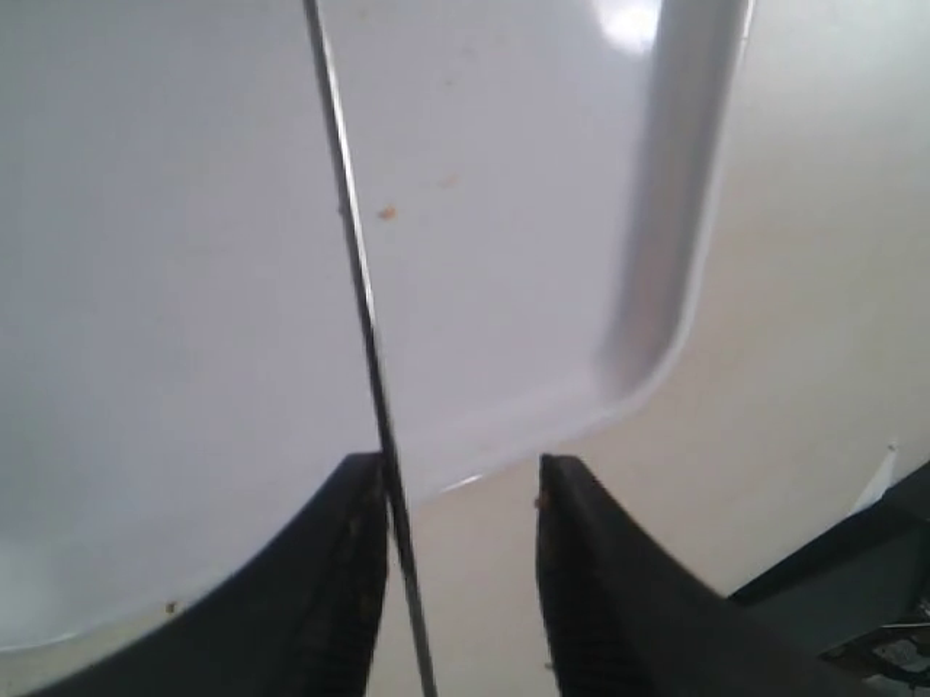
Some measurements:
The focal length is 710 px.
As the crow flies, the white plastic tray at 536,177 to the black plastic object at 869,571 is 34.4 cm.
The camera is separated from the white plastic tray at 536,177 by 16.4 cm.
